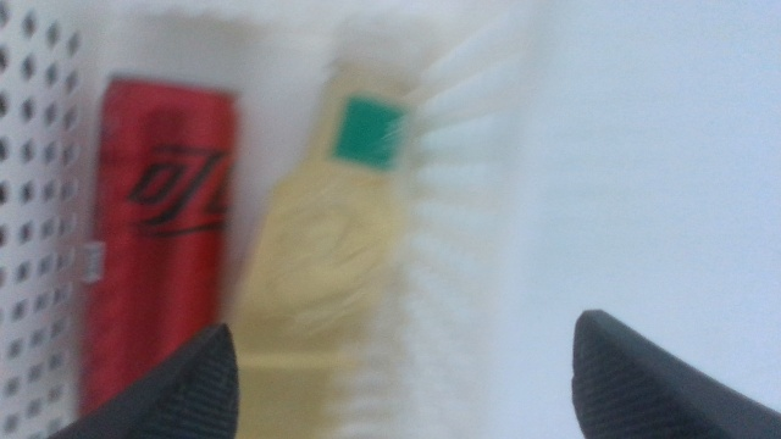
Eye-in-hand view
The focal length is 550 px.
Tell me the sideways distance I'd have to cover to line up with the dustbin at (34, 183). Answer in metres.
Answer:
left by 0.137 metres
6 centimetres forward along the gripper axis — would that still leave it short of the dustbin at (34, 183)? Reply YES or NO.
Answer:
YES
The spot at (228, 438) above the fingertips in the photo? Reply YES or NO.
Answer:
NO
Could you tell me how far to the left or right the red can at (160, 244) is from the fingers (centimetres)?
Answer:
left by 9.4 centimetres
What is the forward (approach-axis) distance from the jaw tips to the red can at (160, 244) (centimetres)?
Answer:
10.0 centimetres
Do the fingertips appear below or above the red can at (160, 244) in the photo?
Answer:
below
